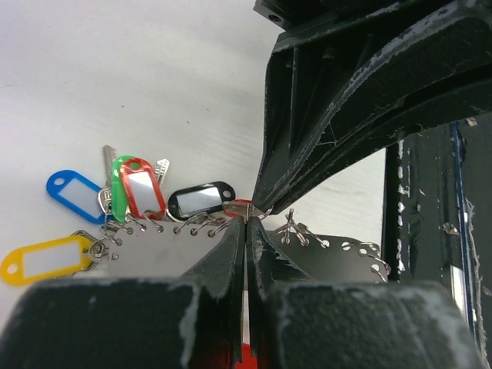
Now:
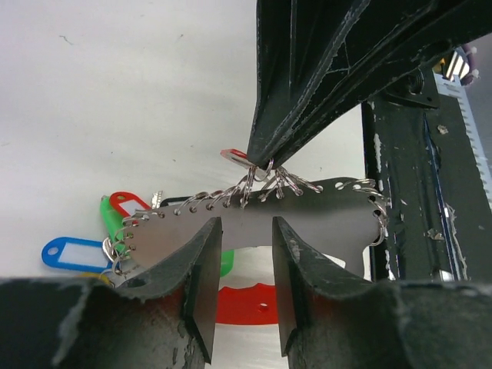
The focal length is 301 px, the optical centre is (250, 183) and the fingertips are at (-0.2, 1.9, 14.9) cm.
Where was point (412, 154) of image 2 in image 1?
[436, 143]
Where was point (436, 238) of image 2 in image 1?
[451, 233]
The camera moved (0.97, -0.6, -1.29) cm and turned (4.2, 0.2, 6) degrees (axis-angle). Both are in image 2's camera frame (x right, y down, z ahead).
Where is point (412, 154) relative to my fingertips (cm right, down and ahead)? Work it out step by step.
In image 1: (436, 143)
Lens distortion: small
Without the rotation = (436, 143) rotated by (-4.2, -0.2, -6) degrees = (429, 146)
Disparity in x = 429 - 412 = 17 px
Pixels from centre = 429 - 250 = 179 px
Depth = (focal length × move right - pixels from centre × move ahead) / disparity = (301 × 0.97 - 179 × (-1.29)) / 17 = (291.97 - (-230.91)) / 17 = 522.88 / 17 = 30.8 cm
Right of the camera ≈ 16.7 cm
Down from the camera ≈ -3.1 cm
From the fingertips = (right, down, depth) - fingertips = (16.7, -3.1, 30.8) - (-0.2, 1.9, 14.9) = (16.9, -5.0, 15.9) cm
Is that point where the fingertips would close? no
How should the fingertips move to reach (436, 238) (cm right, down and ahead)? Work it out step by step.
In image 1: (451, 233)
Lens distortion: small
Without the rotation = (451, 233) rotated by (-4.2, -0.2, -6) degrees = (457, 234)
Disparity in x = 457 - 436 = 21 px
Pixels from centre = 457 - 250 = 207 px
Depth = (focal length × move right - pixels from centre × move ahead) / disparity = (301 × 0.97 - 207 × (-1.29)) / 21 = (291.97 - (-267.03)) / 21 = 559 / 21 = 26.6 cm
Right of the camera ≈ 16.6 cm
Down from the camera ≈ 4.9 cm
From the fingertips = (right, down, depth) - fingertips = (16.6, 4.9, 26.6) - (-0.2, 1.9, 14.9) = (16.8, 3.0, 11.7) cm
Is that point where the fingertips would close? no
